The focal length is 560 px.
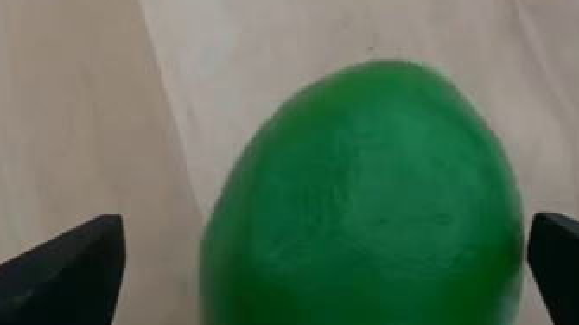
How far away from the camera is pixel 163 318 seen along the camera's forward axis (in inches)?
6.29

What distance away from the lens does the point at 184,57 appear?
0.586ft

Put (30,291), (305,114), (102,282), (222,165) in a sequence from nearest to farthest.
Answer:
(30,291) → (102,282) → (305,114) → (222,165)

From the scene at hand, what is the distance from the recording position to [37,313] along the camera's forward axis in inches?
2.99

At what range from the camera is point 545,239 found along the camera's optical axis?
0.10 metres

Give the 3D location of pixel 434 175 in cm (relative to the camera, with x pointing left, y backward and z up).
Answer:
(-2.8, -11.0, -0.2)

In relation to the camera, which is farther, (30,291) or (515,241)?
(515,241)

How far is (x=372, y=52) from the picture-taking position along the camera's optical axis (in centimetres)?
17.7

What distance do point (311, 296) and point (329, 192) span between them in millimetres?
20

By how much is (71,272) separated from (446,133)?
0.245 feet

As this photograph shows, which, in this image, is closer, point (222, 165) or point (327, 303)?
point (327, 303)

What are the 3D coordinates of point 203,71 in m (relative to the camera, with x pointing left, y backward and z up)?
(0.028, -0.177, 0.029)

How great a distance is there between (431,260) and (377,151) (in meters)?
0.02

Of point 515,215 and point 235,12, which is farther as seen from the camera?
point 235,12

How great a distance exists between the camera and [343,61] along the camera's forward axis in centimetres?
17.7

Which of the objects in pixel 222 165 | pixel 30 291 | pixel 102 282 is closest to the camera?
pixel 30 291

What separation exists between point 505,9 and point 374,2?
4.2 cm

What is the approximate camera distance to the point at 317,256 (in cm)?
10.5

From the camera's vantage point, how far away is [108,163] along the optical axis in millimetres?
171

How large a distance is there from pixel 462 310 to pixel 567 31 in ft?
0.37

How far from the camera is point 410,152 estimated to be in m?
0.11

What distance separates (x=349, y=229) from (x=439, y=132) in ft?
0.09

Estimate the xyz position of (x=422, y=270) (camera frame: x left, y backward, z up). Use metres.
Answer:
(-0.024, -0.105, -0.020)
